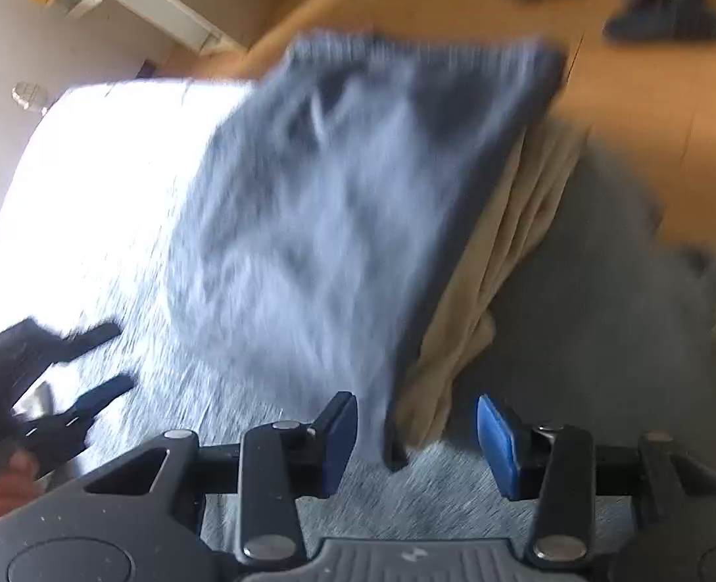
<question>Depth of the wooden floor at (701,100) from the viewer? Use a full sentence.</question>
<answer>From the viewpoint of this photo, the wooden floor at (701,100) is 63.7 centimeters away.</answer>
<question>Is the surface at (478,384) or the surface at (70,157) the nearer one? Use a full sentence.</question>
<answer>Of the surface at (70,157) and the surface at (478,384), the one nearer the lens is the surface at (478,384).</answer>
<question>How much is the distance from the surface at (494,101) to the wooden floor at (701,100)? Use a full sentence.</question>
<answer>Between the surface at (494,101) and the wooden floor at (701,100), the distance is 68.2 centimeters.</answer>
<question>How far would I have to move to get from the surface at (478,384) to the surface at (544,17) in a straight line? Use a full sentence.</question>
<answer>distance from the surface at (478,384) to the surface at (544,17) is roughly 93.9 centimeters</answer>
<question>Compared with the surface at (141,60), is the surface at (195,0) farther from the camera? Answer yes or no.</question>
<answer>no</answer>
